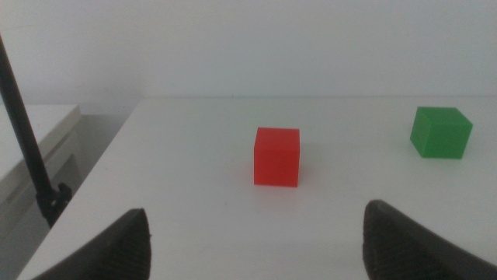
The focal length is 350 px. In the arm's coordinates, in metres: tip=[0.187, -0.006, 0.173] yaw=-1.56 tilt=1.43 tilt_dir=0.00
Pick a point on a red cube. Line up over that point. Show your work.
Red cube: at (276, 156)
Spot straight below the gripper: below the picture
Error right in the picture ≈ 0.031 m
Error up in the picture ≈ 0.253 m
Picture right, in the arm's axes = (cos(yaw), sin(yaw)) = (cos(-1.56), sin(-1.56)) = (0.011, -1.000)
Picture up, in the arm's axes = (-sin(yaw), cos(yaw)) = (1.000, 0.011)
Move = error right × picture right + error up × picture up = 0.031 × (0.011, -1.000) + 0.253 × (1.000, 0.011) = (0.253, -0.028) m
Goal = tip + move = (0.187, -0.006) + (0.253, -0.028) = (0.440, -0.034) m
Length of the move = √(0.253² + (-0.028)²) = 0.255 m
Already lined up (within 0.02 m)? 0.255 ≥ 0.02, so no
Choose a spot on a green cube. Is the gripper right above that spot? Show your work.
Green cube: at (441, 133)
Spot straight below the gripper: below the picture
Error right in the picture ≈ 0.246 m
Error up in the picture ≈ 0.310 m
Picture right, in the arm's axes = (cos(yaw), sin(yaw)) = (cos(-1.56), sin(-1.56)) = (0.011, -1.000)
Picture up, in the arm's axes = (-sin(yaw), cos(yaw)) = (1.000, 0.011)
Move = error right × picture right + error up × picture up = 0.246 × (0.011, -1.000) + 0.310 × (1.000, 0.011) = (0.313, -0.243) m
Goal = tip + move = (0.187, -0.006) + (0.313, -0.243) = (0.500, -0.249) m
Length of the move = √(0.313² + (-0.243)²) = 0.396 m
Lined up (within 0.02 m)? 0.396 ≥ 0.02, so no
